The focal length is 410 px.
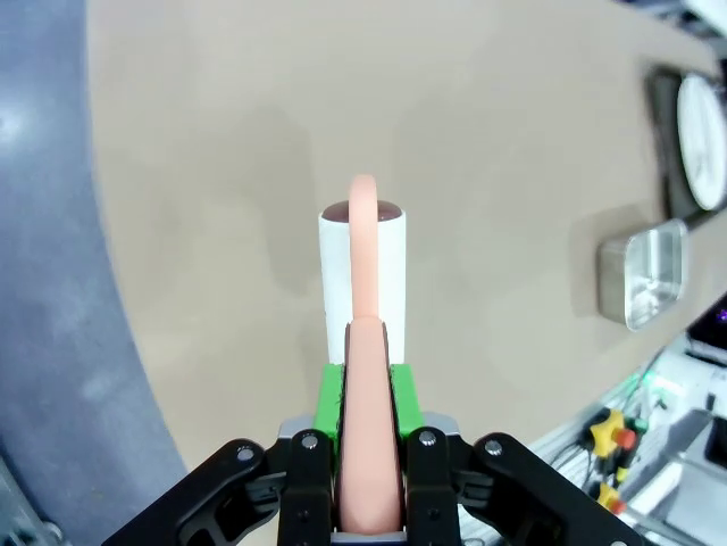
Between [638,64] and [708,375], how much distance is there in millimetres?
708

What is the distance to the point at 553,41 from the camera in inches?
16.09

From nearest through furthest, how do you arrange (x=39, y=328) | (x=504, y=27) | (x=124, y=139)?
1. (x=124, y=139)
2. (x=504, y=27)
3. (x=39, y=328)

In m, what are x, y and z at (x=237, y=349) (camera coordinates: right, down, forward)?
(-0.104, 0.058, 0.330)

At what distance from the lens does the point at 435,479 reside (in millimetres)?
89

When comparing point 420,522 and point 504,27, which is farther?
point 504,27

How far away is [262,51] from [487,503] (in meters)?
0.340

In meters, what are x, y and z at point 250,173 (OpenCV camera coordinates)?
(-0.089, -0.084, 0.313)

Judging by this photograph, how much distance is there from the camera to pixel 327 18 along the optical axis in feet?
1.024

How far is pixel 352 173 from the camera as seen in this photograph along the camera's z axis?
344 millimetres

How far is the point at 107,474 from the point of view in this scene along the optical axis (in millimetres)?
1007

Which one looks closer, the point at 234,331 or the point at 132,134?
the point at 132,134

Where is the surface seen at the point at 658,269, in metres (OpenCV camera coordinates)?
(0.465, -0.017, 0.534)

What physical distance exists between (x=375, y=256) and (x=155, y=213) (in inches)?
8.31

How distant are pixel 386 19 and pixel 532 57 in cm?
18.5

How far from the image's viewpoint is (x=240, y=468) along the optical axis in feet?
0.305

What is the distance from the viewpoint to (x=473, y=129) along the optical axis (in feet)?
1.252

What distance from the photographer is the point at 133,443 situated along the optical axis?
3.382 feet

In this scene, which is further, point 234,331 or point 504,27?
point 504,27

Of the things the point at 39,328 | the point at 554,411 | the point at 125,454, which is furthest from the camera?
the point at 125,454

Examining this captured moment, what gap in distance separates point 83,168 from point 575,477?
1430 mm

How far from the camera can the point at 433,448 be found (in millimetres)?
99

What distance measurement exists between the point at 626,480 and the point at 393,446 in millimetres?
1183
